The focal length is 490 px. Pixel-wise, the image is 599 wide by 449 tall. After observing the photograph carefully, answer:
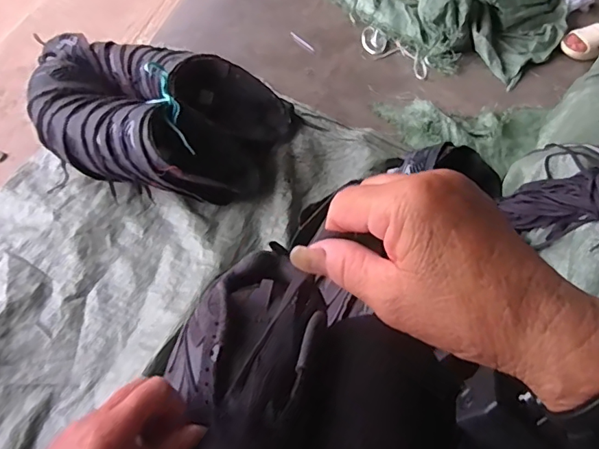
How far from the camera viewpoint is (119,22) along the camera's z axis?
1519mm

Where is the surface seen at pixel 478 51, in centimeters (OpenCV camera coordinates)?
(55.3, -53.4, 138.2)

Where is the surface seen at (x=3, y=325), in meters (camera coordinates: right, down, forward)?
(-0.459, 0.153, 0.922)

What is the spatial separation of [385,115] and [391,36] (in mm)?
358

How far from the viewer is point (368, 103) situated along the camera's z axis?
127.2cm

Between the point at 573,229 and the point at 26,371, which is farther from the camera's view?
the point at 26,371

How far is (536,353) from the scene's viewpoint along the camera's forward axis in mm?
178

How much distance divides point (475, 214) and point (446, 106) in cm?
116.4

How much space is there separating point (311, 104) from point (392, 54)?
1.105 ft

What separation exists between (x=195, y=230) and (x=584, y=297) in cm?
89.5

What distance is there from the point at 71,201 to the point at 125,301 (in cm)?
25.9

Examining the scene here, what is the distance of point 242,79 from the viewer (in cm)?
103.8

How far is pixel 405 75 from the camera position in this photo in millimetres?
1355

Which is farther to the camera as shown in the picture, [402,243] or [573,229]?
[573,229]

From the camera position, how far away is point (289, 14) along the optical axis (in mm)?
1531

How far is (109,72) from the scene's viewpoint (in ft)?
3.586

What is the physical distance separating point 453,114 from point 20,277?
39.42 inches

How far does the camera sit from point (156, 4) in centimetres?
160.6

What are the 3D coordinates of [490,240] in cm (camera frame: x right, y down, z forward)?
(7.8, 0.6, 19.0)

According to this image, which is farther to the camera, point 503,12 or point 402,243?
point 503,12

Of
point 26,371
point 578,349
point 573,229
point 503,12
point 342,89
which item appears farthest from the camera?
point 503,12

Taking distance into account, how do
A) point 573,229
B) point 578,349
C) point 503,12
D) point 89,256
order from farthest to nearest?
point 503,12 > point 89,256 > point 573,229 > point 578,349

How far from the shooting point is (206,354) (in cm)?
42.2
